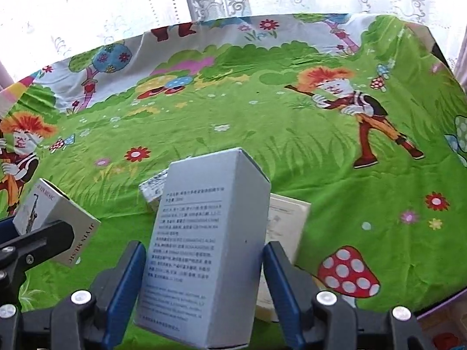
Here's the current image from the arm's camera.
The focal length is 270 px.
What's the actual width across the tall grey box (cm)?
4.9
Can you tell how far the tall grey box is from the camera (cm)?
9.9
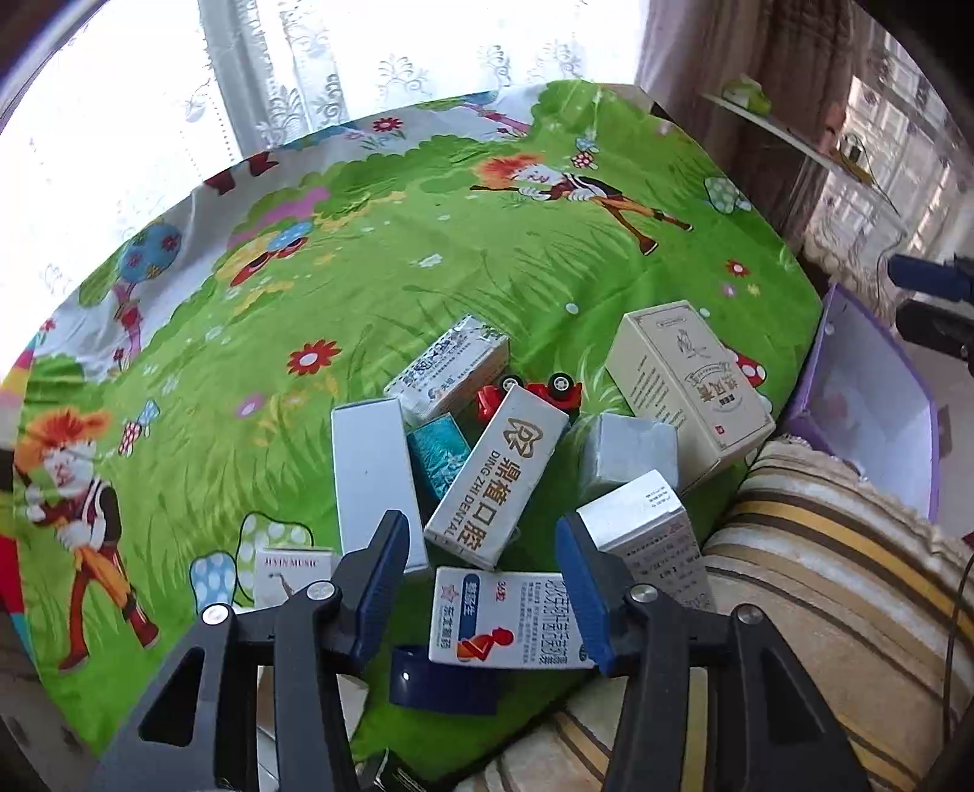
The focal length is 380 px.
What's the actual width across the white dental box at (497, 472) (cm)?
3.0
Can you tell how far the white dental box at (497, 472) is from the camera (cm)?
15.3
